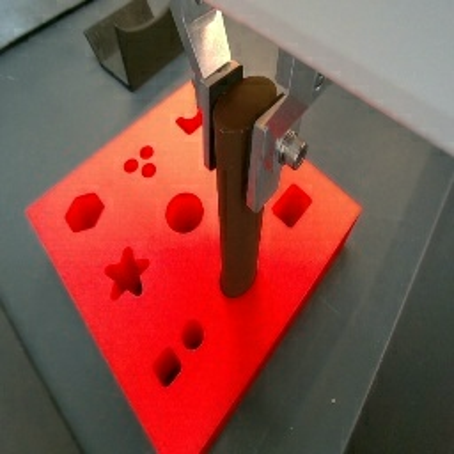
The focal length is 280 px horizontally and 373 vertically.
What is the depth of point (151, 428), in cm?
18.7
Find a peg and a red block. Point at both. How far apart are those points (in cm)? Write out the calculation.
Peg: at (240, 215), depth ≈ 16.0 cm
Red block: at (107, 268), depth ≈ 23.9 cm
Gap in the image plane ≈ 11.4 cm
Depth gap = 23.9 - 16.0 = 7.9 cm
Straight-line distance = √(gap in the image plane² + depth gap²) = √(11.4² + 7.9²) = 13.9 cm
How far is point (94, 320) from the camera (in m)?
0.218
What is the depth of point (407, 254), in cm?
29.6
